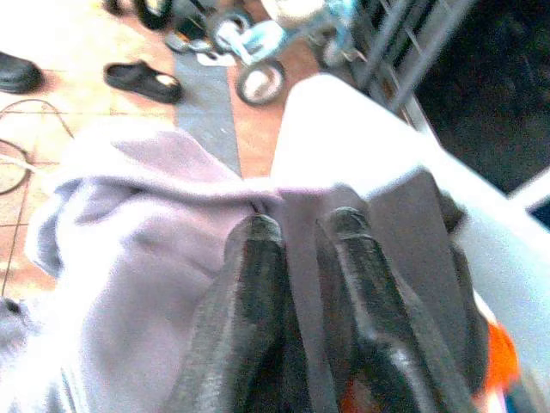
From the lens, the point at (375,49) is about 1143 mm away.
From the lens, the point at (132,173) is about 115 mm away.
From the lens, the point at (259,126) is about 1111 mm away.
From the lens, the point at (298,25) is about 1080 mm away.
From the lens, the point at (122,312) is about 82 mm away.
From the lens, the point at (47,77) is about 1076 mm away.
